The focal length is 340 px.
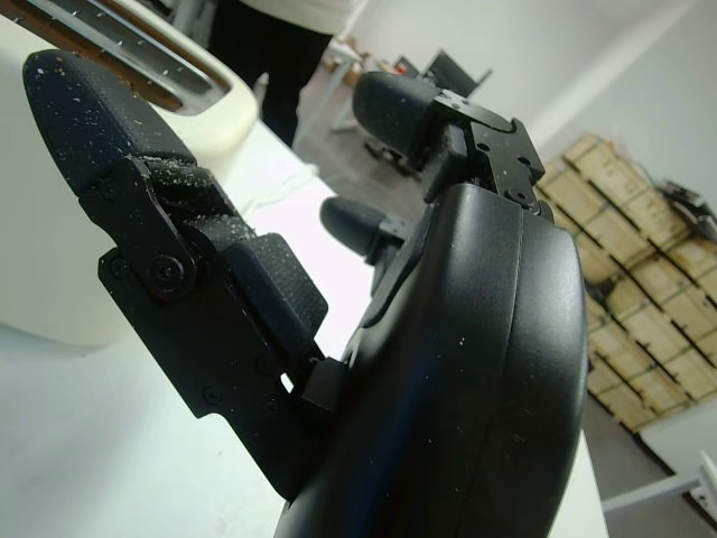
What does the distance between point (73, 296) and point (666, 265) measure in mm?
3490

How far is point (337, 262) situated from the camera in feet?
1.540

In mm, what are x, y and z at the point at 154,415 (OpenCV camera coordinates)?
(-127, 100, 221)

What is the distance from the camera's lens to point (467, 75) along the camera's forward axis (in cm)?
296.4

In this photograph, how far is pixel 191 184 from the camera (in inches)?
2.62

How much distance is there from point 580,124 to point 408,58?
1.641 m

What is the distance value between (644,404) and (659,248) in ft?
4.193

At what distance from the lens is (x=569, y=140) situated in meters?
2.797

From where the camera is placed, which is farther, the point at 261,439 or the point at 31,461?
the point at 31,461

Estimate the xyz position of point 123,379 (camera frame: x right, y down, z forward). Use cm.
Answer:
(-15.0, 7.8, 22.5)

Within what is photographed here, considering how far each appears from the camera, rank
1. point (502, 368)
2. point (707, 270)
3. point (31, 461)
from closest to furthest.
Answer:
point (502, 368) < point (31, 461) < point (707, 270)

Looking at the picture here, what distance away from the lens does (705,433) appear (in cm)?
257.6

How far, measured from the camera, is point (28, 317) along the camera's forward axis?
0.193 m

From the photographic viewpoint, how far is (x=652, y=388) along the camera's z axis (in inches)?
104.70

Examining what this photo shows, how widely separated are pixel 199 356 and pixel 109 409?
0.205m

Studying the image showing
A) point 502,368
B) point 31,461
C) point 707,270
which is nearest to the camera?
point 502,368

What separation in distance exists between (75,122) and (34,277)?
0.538ft

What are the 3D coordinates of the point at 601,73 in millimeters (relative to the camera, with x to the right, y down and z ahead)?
(2062, -1540, 2686)

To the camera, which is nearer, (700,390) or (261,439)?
(261,439)

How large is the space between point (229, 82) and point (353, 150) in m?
2.936

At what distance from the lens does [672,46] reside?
241.0 centimetres

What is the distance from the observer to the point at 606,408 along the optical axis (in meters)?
2.819

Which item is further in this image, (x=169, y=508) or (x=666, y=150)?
(x=666, y=150)
